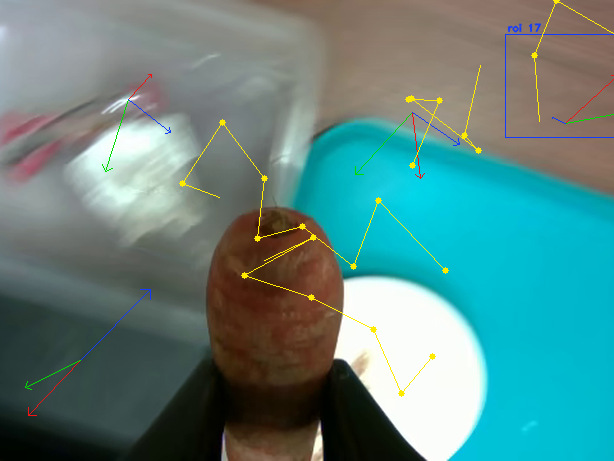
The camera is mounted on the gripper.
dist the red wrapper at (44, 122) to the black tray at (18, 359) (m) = 0.209
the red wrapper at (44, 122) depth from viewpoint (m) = 0.318
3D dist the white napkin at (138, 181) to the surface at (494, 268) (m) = 0.298
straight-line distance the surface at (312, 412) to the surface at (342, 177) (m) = 0.261
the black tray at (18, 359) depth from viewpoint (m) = 0.348
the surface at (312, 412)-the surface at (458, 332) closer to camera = surface at (312, 412)
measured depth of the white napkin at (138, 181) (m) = 0.328
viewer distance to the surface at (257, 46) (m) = 0.318
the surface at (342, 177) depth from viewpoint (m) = 0.335
